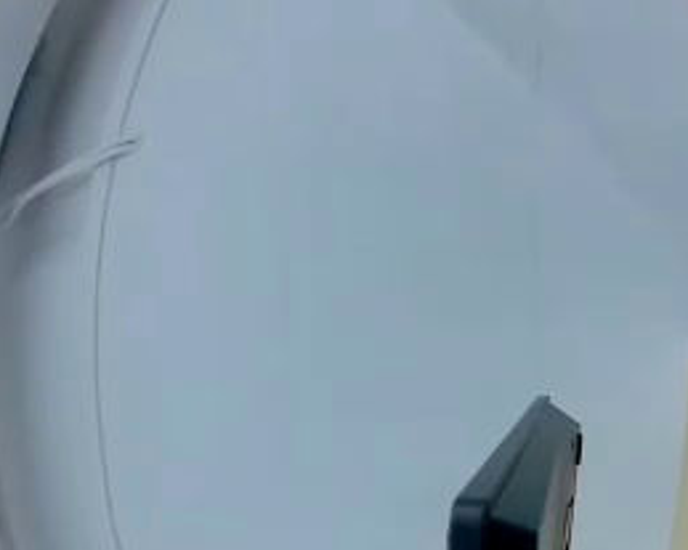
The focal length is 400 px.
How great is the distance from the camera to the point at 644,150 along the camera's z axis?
376 millimetres

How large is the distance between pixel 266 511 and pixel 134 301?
37.9 cm

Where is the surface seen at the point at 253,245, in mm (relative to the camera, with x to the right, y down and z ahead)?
(-119, -39, 570)

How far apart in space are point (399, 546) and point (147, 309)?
49.8 cm

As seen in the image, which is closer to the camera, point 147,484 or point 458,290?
point 458,290

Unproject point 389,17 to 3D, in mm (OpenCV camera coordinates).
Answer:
(42, -385, 589)

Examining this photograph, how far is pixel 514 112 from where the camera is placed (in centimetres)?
45.9

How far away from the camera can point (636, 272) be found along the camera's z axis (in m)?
0.341

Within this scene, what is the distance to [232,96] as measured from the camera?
25.86 inches

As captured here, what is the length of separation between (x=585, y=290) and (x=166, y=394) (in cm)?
57.9

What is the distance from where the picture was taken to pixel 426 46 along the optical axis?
0.545 meters

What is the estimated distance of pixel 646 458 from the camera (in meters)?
0.275

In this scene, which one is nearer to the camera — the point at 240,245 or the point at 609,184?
the point at 609,184

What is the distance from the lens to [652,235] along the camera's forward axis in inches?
13.52

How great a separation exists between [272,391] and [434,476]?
0.748 ft

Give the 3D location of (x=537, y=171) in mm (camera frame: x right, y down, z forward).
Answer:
(207, -126, 423)

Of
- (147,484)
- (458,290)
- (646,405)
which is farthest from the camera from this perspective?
(147,484)

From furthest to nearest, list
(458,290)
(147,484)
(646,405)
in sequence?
1. (147,484)
2. (458,290)
3. (646,405)

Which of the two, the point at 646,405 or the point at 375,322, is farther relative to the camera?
the point at 375,322

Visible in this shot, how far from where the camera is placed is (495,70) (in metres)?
0.491

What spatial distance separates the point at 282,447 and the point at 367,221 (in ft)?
0.960

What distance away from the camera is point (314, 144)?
56.7cm

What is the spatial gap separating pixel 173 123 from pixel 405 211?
0.443 metres
